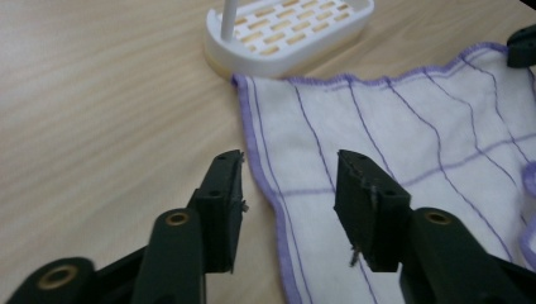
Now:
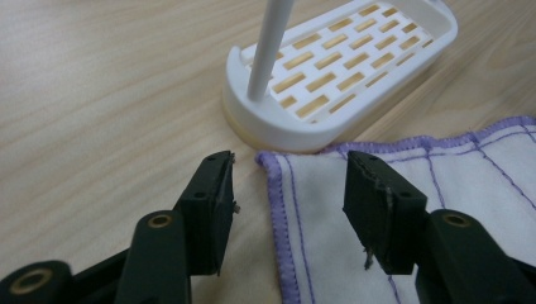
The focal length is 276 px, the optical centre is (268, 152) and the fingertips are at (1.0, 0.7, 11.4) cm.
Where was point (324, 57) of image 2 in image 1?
[277, 23]
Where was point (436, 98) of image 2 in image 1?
[362, 56]
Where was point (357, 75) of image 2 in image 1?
[301, 35]
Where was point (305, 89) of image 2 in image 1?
[263, 42]
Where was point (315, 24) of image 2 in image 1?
[271, 1]
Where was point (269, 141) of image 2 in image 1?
[237, 69]
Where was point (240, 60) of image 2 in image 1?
[216, 18]
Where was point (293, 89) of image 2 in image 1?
[254, 41]
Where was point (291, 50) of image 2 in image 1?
[253, 17]
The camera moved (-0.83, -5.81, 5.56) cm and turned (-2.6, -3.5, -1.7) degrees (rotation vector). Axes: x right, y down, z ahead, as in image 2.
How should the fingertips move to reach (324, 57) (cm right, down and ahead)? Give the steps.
Match in image 1: (277, 23)
Lens distortion: small
With the camera's turn undone = (277, 23) rotated by (2.6, 3.5, 1.7) degrees = (298, 7)
Parallax in y = 7 − 57 = -50 px
Pixels from centre = 7 − 152 = -145 px
Depth = (focal length × move down − pixels from centre × move ahead) ÷ parallax = (276 × (-5.81) − (-145) × 5.56) ÷ (-50) = (-1603.56 − (-806.2)) ÷ (-50) = -797.36 ÷ (-50) = 15.9 cm
Right of the camera = (x − centre x) × depth ÷ focal length = (324 − 268) × 15.9 ÷ 276 = 3.2 cm
Down from the camera = (y − centre y) × depth ÷ focal length = (57 − 152) × 15.9 ÷ 276 = -5.5 cm
From the fingertips = (right, down, depth) − fingertips = (3.2, -5.5, 15.9) − (1.0, 0.7, 11.4) = (2.2, -6.2, 4.5) cm
Is that point where the fingertips would close? no
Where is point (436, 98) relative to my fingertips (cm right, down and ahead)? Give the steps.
Match in image 1: (362, 56)
Lens distortion: small
With the camera's turn undone = (362, 56) rotated by (2.6, 3.5, 1.7) degrees = (386, 42)
Parallax in y = 42 − 98 = -56 px
Pixels from centre = 42 − 152 = -110 px
Depth = (focal length × move down − pixels from centre × move ahead) ÷ parallax = (276 × (-5.81) − (-110) × 5.56) ÷ (-56) = (-1603.56 − (-611.6)) ÷ (-56) = -991.96 ÷ (-56) = 17.7 cm
Right of the camera ≈ 11.0 cm
Down from the camera ≈ -3.5 cm
From the fingertips = (right, down, depth) − fingertips = (11.0, -3.5, 17.7) − (1.0, 0.7, 11.4) = (10.0, -4.2, 6.3) cm
Is that point where the fingertips would close? no
